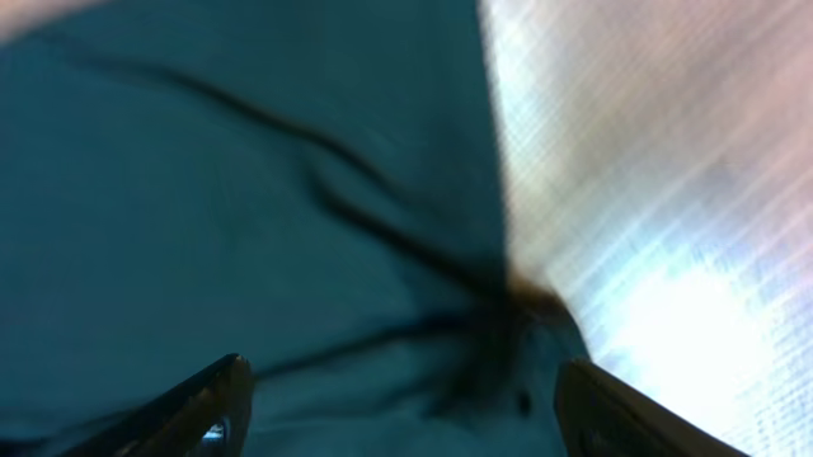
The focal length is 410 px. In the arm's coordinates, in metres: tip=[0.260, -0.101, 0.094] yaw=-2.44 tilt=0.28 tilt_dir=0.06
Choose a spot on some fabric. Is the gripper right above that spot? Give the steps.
Fabric: pixel (252, 205)
Where the gripper would land: (453, 244)
Offset right in the image: about -0.105 m
Offset up in the image: about 0.013 m
Image right, in the arm's axes = (cos(yaw), sin(yaw)) = (cos(-2.44), sin(-2.44)) = (-0.764, -0.645)
Image up, in the arm's axes = (-sin(yaw), cos(yaw)) = (0.645, -0.764)
Move = offset right * image right + offset up * image up = -0.105 * (-0.764, -0.645) + 0.013 * (0.645, -0.764) = (0.089, 0.058) m
Goal = tip + move = (0.260, -0.101) + (0.089, 0.058) = (0.349, -0.043) m
Length of the move = sqrt(0.089^2 + 0.058^2) = 0.106 m
Lined up (within 0.02 m)? 0.106 >= 0.02, so no
